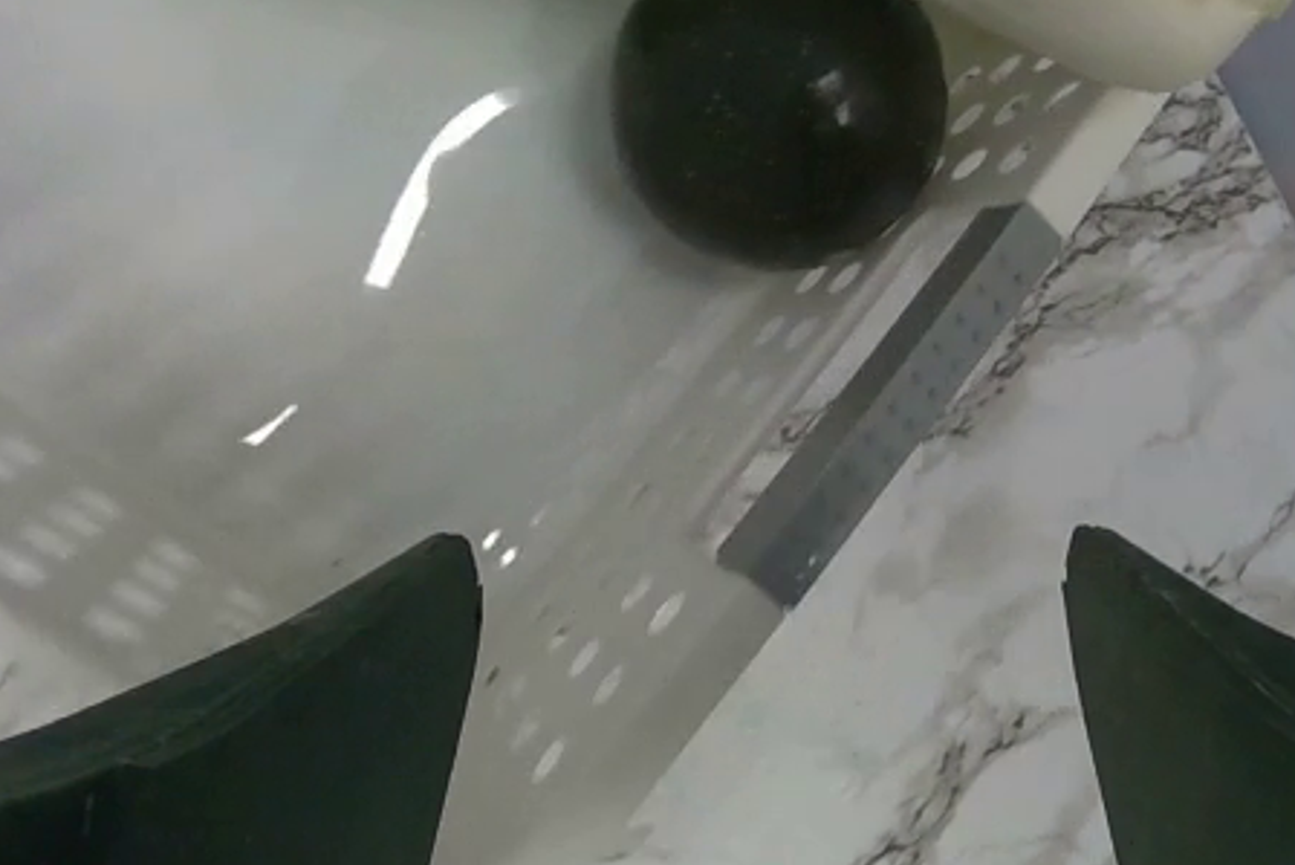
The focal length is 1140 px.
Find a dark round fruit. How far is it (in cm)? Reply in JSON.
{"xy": [779, 85], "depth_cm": 19.6}
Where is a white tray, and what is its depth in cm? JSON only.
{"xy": [276, 276], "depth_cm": 22.3}
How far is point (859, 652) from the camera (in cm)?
28.0
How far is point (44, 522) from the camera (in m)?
0.212
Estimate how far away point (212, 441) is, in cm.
22.2
